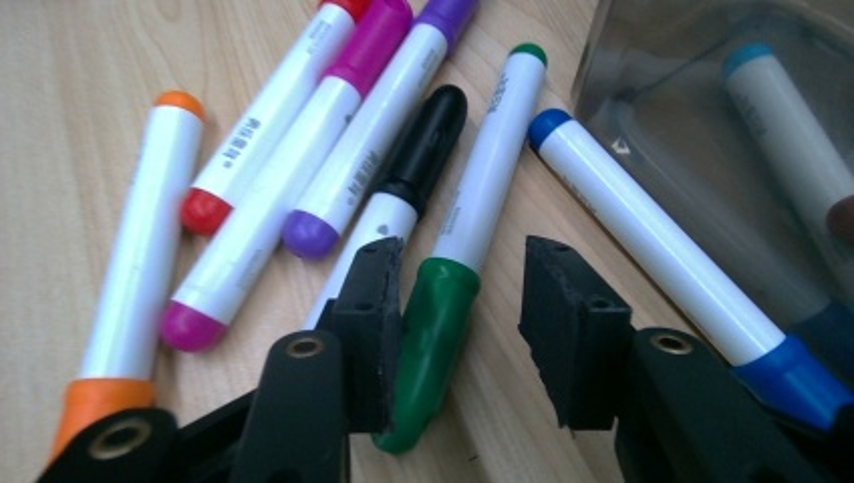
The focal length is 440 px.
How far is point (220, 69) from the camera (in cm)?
15.9
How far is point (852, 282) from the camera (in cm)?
11.6
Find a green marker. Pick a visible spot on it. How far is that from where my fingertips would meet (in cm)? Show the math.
Where the fingertips would meet: at (460, 267), depth ≈ 11.2 cm
Green marker: at (446, 288), depth ≈ 11.0 cm
Forward = object depth − fingertip depth = 11.0 − 11.2 = -0.2 cm
Right of the fingertips ≈ -0.4 cm
Down from the fingertips ≈ 0.5 cm
Straight-line distance = √(forward² + right² + down²) = √((-0.2)² + (-0.4)² + 0.5²) = 0.7 cm
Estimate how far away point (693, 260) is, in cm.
11.8
